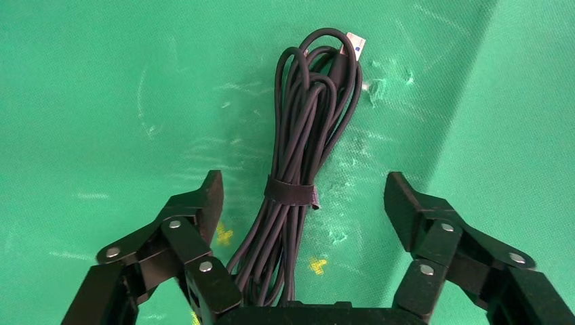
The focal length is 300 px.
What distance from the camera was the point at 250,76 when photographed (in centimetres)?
18.6

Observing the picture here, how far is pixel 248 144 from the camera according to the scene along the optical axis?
19.2 centimetres

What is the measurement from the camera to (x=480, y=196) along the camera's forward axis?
0.216 metres

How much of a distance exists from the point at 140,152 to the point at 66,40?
77mm

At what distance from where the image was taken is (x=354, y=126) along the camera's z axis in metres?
0.204

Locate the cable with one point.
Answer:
(308, 128)

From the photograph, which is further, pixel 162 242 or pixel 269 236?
pixel 269 236

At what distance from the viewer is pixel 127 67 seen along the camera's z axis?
17.6 centimetres

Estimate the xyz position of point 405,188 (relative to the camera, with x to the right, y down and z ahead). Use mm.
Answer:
(57, 11, 142)

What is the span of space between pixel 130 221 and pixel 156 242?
97 mm

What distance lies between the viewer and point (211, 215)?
0.137m

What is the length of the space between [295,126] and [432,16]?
0.122 m

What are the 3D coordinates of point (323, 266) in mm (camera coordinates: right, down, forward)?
(26, 74, 216)

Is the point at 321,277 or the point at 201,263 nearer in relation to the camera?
the point at 201,263

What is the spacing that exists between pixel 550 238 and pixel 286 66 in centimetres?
23.6

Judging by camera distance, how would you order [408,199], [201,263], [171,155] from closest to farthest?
[201,263] < [408,199] < [171,155]

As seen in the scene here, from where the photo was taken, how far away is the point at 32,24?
17.1 cm

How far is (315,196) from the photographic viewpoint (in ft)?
0.666
